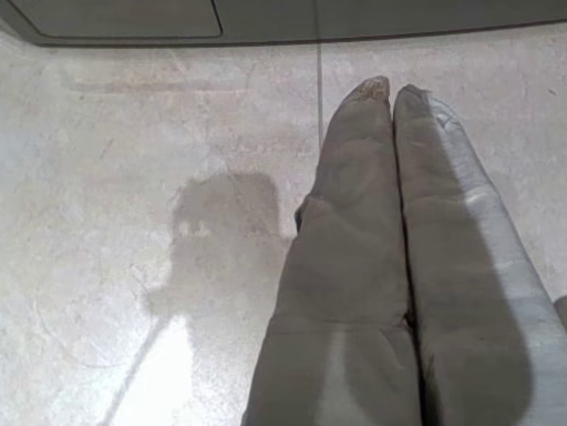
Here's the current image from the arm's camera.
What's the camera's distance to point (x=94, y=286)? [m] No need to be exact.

Looks like 0.67 m.

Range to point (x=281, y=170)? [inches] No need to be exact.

It's about 27 in away.

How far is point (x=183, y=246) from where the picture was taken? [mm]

That's 668 mm.

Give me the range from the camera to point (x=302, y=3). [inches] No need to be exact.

23 in.

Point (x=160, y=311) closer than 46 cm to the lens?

No.

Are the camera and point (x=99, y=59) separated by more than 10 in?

Yes.

